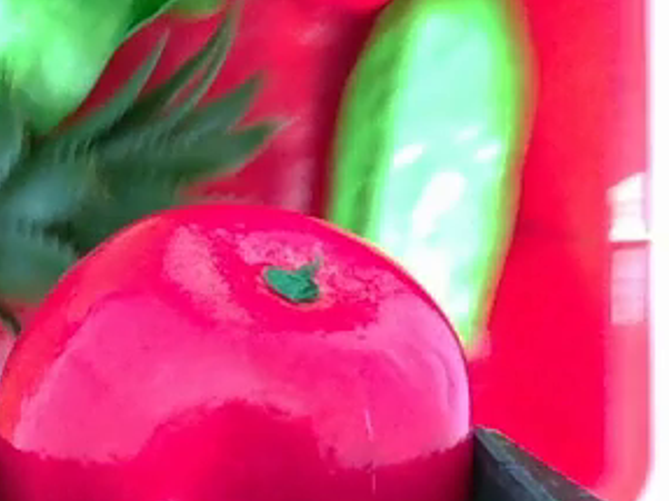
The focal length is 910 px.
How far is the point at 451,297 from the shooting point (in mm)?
245

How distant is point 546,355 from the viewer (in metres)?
0.25

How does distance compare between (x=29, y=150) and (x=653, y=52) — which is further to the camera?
(x=653, y=52)

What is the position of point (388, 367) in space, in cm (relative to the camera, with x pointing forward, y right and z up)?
(12.3, 0.7, -1.6)

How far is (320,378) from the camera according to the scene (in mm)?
116

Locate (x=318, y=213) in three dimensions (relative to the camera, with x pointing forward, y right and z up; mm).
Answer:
(274, -5, 11)

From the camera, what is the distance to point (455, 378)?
0.14m

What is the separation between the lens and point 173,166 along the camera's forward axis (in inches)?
9.59

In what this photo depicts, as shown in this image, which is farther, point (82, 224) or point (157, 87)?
point (157, 87)

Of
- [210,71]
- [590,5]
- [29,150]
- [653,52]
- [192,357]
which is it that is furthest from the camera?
[653,52]

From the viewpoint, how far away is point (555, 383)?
0.814 feet

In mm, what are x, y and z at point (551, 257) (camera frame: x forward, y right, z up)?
(251, 57, -2)

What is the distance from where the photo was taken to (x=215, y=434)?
111 millimetres

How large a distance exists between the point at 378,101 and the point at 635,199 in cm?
6.9

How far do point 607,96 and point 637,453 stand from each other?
8.8 centimetres

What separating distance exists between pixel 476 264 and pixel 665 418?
11.3 centimetres

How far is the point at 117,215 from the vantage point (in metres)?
0.23

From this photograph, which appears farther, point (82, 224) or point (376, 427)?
point (82, 224)

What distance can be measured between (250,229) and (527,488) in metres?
0.05

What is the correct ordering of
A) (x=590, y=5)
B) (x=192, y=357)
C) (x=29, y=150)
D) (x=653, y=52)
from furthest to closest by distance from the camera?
(x=653, y=52) → (x=590, y=5) → (x=29, y=150) → (x=192, y=357)

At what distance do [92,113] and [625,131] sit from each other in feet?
0.43

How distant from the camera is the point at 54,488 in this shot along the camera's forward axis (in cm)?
11.1

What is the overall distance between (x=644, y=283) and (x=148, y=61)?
14.1 cm
